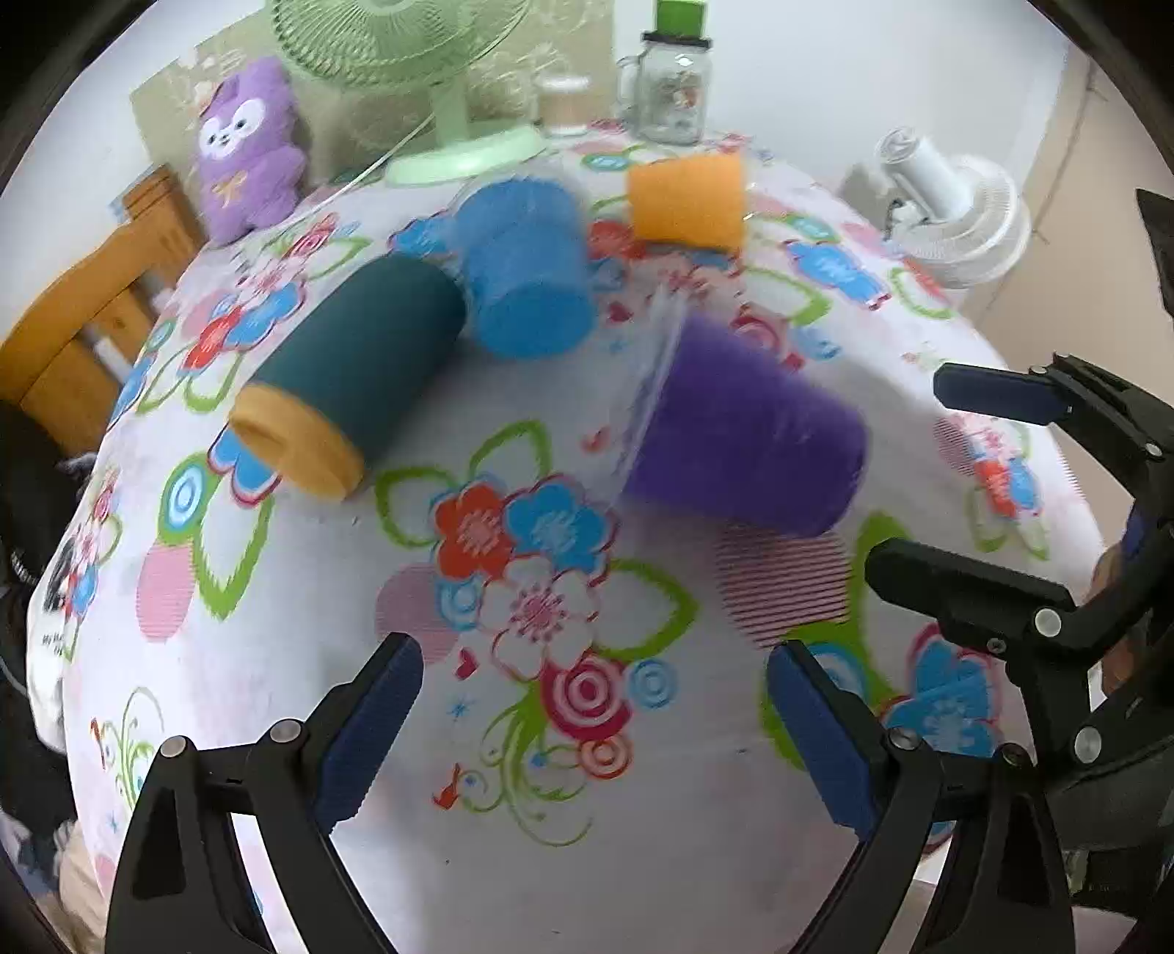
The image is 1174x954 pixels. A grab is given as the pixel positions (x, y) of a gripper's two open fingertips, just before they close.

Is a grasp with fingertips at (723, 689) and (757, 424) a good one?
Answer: No

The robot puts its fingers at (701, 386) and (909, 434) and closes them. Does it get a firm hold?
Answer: No

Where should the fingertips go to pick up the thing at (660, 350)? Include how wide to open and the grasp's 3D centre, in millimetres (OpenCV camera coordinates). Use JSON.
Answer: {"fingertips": [[613, 393], [874, 476]], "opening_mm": 90, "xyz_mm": [50, -24, 133]}

